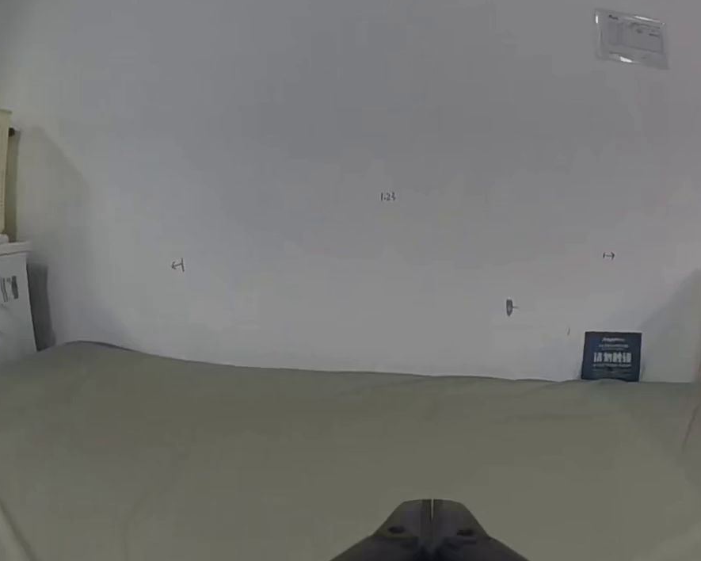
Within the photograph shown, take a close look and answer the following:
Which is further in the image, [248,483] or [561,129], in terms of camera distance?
[561,129]

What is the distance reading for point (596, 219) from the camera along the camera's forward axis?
1076 millimetres

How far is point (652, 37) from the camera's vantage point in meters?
0.968

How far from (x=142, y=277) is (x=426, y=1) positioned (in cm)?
118.0

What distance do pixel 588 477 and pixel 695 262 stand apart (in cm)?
82.4

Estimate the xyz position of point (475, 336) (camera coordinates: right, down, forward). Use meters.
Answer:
(0.338, 0.151, 1.181)

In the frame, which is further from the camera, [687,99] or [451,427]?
[687,99]

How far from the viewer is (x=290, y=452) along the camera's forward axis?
2.457 feet

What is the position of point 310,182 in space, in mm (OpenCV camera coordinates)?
(-115, -268, 1228)

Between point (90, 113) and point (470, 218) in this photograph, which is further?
point (90, 113)

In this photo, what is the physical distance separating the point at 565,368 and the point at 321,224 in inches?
31.22

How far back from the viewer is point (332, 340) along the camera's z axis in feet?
4.151

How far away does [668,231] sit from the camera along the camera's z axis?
103.0 centimetres

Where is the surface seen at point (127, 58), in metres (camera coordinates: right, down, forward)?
(-0.774, -0.738, 1.308)

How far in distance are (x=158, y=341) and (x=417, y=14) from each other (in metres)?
1.249

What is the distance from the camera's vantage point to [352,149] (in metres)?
1.193

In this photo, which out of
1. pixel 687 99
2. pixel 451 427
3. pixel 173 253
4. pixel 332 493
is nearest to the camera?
pixel 332 493

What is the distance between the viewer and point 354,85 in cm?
117.0

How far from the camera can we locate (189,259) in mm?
1333

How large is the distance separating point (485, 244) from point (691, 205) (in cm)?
62.3

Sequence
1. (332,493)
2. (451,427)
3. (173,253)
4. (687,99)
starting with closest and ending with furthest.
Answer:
1. (332,493)
2. (451,427)
3. (687,99)
4. (173,253)

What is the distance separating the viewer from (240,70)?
4.043ft

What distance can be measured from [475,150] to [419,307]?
44.5 cm
